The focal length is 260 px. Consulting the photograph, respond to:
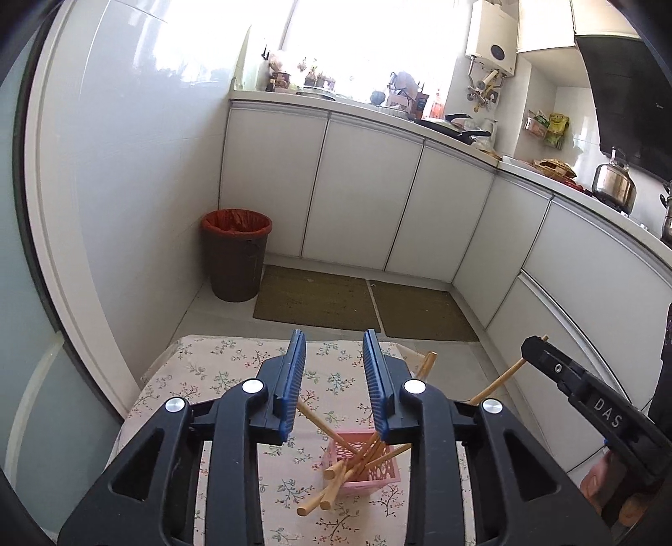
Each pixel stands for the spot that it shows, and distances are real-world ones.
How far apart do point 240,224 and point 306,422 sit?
829mm

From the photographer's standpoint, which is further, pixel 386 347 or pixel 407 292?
pixel 407 292

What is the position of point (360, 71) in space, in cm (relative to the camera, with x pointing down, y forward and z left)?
(-125.1, 123.2, -14.9)

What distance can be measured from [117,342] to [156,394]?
210 millimetres

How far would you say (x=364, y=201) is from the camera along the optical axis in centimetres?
105.2

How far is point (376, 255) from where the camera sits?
1.203 meters

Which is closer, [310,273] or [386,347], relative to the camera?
[386,347]

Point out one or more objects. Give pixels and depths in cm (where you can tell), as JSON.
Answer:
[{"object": "floral tablecloth", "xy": [235, 365], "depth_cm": 41.9}, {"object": "held chopstick", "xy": [499, 382]}, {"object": "red liner", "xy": [238, 222], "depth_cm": 97.8}, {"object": "pink perforated basket", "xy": [378, 477]}]

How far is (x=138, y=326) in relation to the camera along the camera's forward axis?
1.647 feet

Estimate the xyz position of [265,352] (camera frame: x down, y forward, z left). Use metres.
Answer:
(0.145, 0.458, 0.132)

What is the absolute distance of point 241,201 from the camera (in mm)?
1016

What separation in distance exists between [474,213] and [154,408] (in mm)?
1348

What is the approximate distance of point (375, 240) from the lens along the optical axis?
115.5cm

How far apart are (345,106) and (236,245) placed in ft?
2.142

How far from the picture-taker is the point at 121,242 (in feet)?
1.314

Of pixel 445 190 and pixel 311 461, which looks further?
pixel 445 190

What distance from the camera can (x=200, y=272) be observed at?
93.6cm

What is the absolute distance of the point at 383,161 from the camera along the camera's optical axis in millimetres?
964
